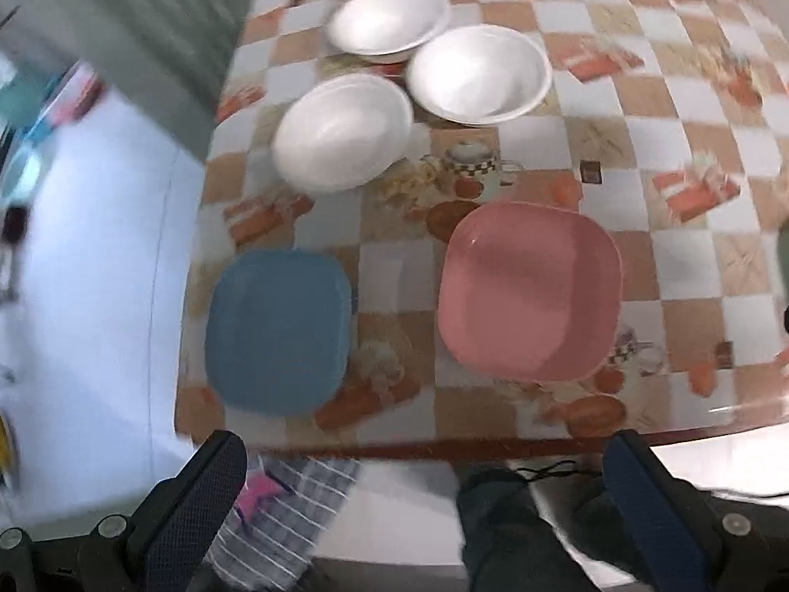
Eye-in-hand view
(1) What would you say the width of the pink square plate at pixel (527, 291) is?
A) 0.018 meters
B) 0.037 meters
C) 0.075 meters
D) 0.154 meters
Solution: D
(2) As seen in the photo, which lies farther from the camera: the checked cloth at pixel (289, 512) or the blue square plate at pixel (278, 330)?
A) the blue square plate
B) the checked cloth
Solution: B
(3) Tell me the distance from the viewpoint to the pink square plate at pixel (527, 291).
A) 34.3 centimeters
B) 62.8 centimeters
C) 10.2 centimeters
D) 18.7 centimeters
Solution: A
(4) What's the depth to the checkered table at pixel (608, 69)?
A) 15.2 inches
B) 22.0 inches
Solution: A
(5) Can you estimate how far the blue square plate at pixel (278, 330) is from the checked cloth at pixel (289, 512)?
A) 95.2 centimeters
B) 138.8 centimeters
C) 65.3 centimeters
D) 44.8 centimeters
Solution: C
